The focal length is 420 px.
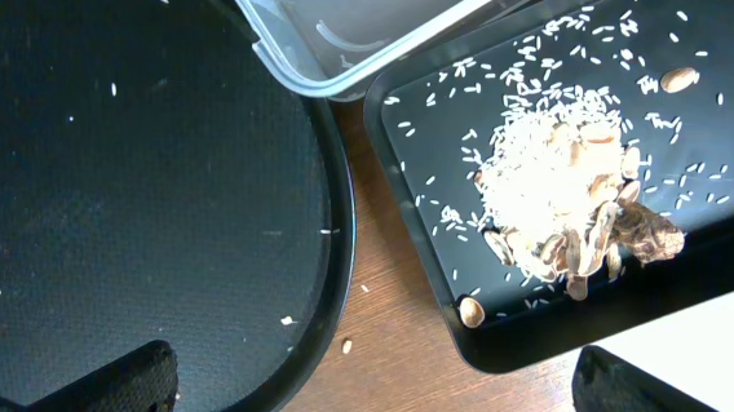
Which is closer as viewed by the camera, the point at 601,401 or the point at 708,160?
the point at 601,401

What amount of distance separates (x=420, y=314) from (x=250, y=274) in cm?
11.8

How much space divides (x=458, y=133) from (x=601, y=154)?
8.8cm

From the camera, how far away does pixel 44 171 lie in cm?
26.9

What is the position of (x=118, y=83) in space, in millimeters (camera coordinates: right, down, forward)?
(-151, -75, 256)

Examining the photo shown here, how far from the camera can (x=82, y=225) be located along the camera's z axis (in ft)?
0.907

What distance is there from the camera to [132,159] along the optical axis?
265mm

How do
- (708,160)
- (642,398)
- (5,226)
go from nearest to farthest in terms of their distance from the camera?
1. (642,398)
2. (708,160)
3. (5,226)

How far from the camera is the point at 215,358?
294 millimetres

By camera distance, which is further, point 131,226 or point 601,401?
point 131,226

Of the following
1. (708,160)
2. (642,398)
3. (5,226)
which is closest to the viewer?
(642,398)

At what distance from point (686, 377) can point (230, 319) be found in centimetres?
32.1

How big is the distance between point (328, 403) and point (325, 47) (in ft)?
0.795

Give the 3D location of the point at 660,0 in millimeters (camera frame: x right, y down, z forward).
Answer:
(167, -117, 235)

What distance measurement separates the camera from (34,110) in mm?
261

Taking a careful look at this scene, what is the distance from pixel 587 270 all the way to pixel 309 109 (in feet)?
0.658

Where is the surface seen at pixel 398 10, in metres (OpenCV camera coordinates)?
(0.018, -0.112, 0.241)

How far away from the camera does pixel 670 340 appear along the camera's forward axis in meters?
0.281

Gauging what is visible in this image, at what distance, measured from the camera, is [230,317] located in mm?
287

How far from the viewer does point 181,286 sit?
28.3 cm

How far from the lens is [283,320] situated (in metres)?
0.286

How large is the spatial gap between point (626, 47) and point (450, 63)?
0.102 m

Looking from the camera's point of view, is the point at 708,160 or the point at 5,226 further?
the point at 5,226
